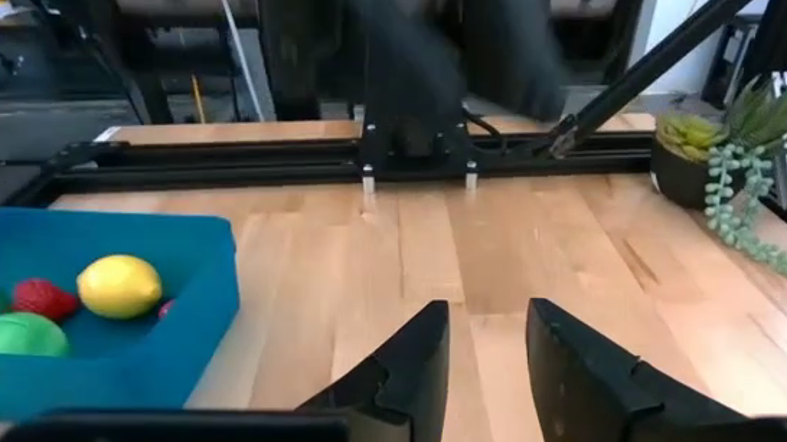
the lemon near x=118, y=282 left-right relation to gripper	left
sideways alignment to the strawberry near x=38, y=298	left by 11 inches
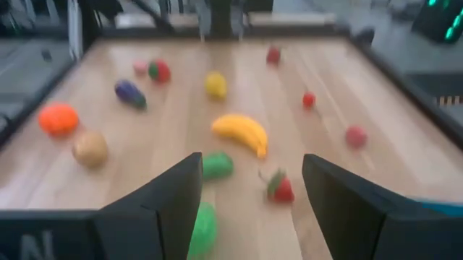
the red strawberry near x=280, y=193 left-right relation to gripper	right
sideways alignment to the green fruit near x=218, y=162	left by 1 inch
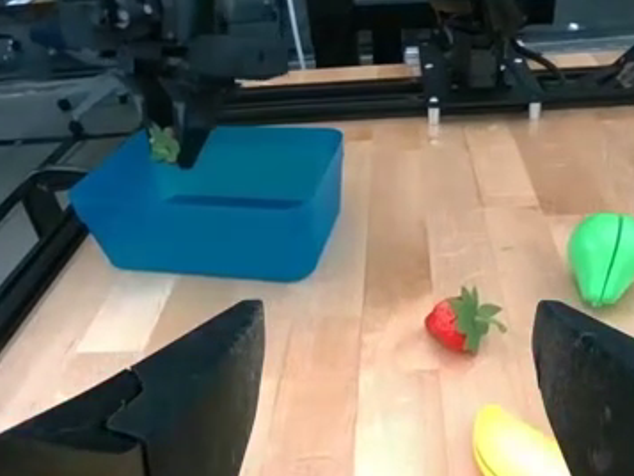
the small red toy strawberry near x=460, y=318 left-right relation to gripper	right
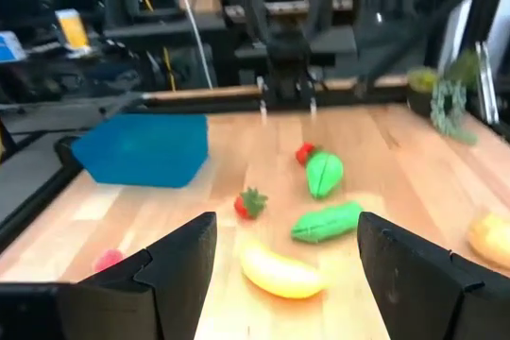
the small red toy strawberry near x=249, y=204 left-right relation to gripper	left
